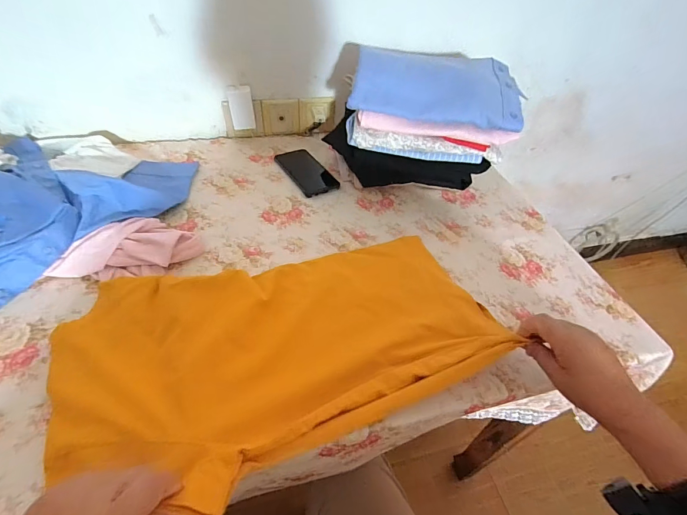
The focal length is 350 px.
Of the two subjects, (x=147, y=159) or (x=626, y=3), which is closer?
(x=147, y=159)

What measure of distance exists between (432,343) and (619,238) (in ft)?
6.312

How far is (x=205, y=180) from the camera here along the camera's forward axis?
27.29 inches

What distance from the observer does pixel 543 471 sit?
1.077 m

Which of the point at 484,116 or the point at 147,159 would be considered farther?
the point at 147,159

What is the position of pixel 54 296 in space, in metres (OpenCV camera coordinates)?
(-0.406, 0.055, 0.493)

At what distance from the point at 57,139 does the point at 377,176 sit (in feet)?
2.200

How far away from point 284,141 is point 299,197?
233mm

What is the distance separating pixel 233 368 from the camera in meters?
0.419

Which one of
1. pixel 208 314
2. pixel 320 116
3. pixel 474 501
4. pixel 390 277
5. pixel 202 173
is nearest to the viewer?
pixel 208 314

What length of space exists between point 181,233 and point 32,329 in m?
0.216

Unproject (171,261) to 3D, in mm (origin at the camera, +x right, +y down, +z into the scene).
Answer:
(-256, 5, 519)

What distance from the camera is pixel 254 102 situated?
31.37 inches

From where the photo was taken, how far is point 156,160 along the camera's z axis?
73.6cm

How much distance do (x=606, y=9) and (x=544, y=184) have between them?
2.169 feet

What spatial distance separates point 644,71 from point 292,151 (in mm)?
1360

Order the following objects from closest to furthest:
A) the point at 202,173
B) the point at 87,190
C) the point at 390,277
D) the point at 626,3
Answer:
the point at 390,277, the point at 87,190, the point at 202,173, the point at 626,3

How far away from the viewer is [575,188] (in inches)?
57.24

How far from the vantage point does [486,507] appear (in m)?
1.032

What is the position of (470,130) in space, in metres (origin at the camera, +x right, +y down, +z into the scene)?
(0.220, -0.220, 0.596)

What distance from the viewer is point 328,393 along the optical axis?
0.403 meters

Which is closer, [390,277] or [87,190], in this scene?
[390,277]

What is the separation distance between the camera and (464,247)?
62.0 cm
